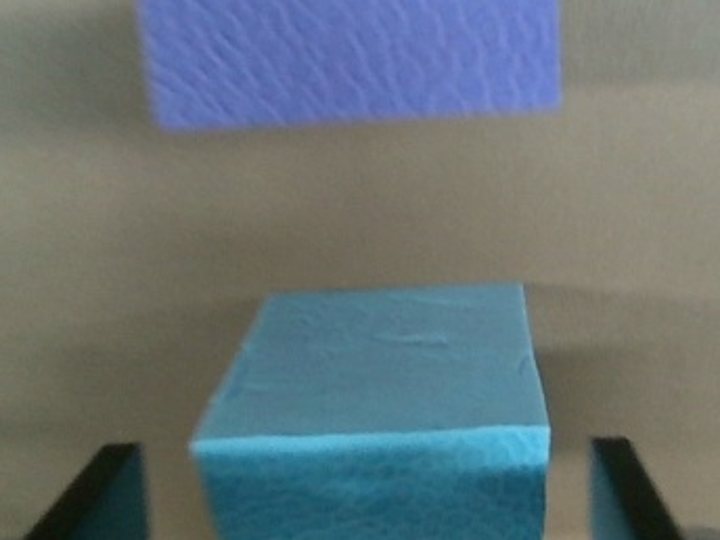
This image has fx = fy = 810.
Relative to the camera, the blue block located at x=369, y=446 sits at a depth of 125 mm.
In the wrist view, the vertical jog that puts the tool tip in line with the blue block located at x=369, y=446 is 23 mm up.
